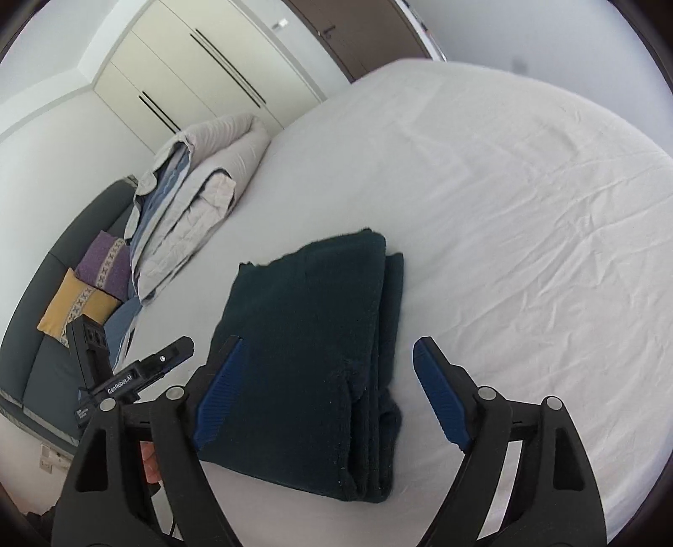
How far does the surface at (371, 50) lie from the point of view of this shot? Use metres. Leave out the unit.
1.770
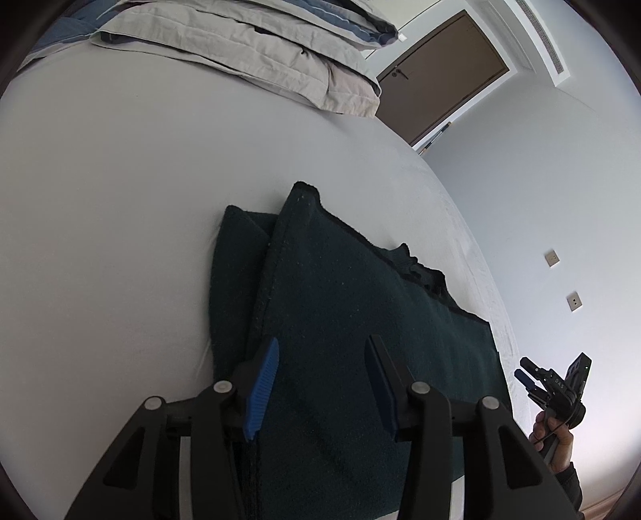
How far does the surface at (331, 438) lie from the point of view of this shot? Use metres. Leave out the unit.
0.123
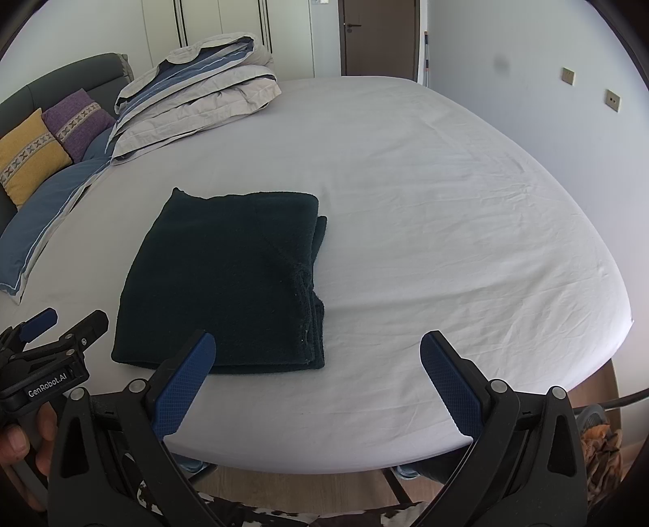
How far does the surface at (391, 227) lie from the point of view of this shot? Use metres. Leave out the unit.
0.329
